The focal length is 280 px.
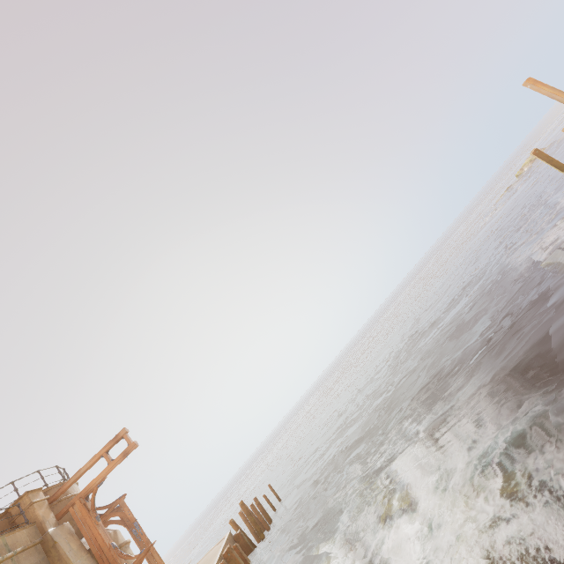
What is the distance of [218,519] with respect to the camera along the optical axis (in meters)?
68.4

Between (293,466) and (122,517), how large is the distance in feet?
66.4

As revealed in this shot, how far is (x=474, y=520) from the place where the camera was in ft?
16.3

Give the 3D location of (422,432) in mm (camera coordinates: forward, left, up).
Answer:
(10734, -5350, -5719)

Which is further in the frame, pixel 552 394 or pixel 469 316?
pixel 469 316

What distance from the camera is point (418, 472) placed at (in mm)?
7980

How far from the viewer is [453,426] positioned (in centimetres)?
882

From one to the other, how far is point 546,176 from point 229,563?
1619 inches

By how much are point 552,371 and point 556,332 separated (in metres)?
1.75

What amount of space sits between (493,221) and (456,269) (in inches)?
409

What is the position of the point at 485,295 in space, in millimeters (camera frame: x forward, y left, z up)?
(16828, -12122, -815)

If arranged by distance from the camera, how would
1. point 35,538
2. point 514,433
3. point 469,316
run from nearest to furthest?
point 514,433 → point 35,538 → point 469,316

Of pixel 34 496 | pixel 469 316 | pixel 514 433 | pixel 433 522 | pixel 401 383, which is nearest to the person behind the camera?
pixel 433 522

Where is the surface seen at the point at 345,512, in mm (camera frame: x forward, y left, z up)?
(11352, -2536, -9276)

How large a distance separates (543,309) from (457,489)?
23.7 feet

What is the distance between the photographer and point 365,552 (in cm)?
795

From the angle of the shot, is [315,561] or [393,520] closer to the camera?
[393,520]

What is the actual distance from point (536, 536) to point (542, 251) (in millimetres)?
13355

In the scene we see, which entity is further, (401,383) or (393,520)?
(401,383)

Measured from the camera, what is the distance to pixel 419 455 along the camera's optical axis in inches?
376

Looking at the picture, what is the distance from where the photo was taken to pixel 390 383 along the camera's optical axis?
2067cm

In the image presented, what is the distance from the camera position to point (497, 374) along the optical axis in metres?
9.21

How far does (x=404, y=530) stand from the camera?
20.5ft
